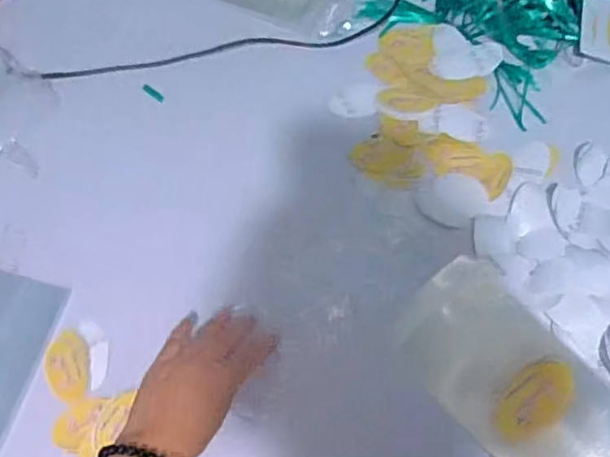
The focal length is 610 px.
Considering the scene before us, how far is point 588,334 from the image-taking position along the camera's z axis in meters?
0.550

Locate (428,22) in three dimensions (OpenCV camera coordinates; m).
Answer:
(0.147, -0.231, 0.729)

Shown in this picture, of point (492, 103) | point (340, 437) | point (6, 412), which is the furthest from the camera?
point (492, 103)

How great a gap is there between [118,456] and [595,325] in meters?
0.433

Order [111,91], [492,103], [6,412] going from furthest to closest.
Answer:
[111,91] > [492,103] > [6,412]

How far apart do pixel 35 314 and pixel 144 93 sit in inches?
10.45

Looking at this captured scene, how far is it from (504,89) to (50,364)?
545mm

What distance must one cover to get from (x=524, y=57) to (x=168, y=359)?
1.628 ft

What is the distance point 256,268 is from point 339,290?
9.6cm

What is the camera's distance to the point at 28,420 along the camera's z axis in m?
0.609

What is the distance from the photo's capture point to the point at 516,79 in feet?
2.237

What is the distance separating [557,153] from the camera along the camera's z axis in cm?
64.0

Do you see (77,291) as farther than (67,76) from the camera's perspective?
No

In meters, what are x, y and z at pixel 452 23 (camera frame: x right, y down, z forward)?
(0.174, -0.230, 0.726)

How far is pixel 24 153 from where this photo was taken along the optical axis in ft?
2.345

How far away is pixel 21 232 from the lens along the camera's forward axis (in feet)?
2.229

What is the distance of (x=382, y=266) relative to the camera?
1.960ft

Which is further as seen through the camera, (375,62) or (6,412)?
(375,62)

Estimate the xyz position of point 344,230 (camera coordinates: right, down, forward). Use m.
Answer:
(0.044, 0.005, 0.632)

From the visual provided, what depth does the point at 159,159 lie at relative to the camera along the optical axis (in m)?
0.705

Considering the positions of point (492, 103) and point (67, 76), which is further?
point (67, 76)

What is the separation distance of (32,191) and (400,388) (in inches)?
17.03

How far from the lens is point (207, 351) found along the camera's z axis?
535 mm
